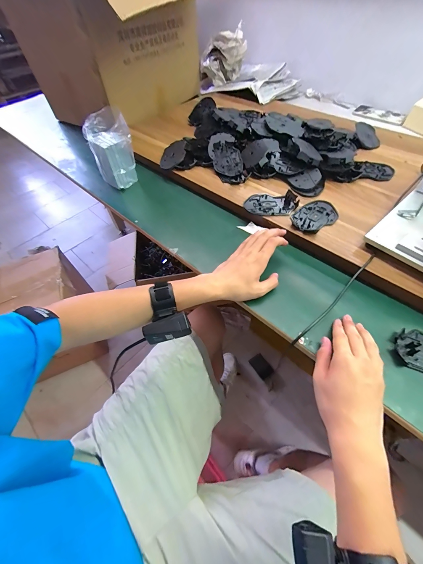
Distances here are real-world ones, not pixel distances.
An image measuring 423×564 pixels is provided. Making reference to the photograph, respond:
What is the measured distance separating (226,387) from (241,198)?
735mm

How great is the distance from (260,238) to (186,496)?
0.45 metres

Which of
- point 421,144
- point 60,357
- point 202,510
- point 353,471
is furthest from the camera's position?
point 60,357

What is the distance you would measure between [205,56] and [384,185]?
3.168 feet

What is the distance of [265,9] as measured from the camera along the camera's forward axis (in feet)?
3.58

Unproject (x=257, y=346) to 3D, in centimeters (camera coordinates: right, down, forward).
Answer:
(22.3, 31.0, 114.1)

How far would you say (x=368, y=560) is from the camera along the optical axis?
21.0 cm

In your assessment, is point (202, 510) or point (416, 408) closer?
point (416, 408)

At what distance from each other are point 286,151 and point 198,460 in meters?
0.72

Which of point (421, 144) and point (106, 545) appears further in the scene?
point (421, 144)

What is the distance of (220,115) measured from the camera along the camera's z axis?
0.74 m

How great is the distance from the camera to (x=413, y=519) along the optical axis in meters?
0.81

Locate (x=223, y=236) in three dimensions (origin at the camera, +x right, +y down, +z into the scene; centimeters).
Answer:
(3.0, -11.8, 62.0)

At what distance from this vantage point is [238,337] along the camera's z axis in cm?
118.6

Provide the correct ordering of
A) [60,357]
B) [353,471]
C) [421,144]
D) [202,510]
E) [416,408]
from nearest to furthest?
[353,471] → [416,408] → [202,510] → [421,144] → [60,357]

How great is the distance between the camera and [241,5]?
3.392 feet

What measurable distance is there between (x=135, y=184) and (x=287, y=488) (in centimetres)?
74.1

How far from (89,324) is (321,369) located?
340 mm

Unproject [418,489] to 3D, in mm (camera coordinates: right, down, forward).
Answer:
(733, 736, 842)

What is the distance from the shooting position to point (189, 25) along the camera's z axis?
86.0cm

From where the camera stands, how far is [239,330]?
1.20 metres

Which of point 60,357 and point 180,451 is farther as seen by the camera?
point 60,357

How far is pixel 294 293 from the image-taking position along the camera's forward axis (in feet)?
1.44
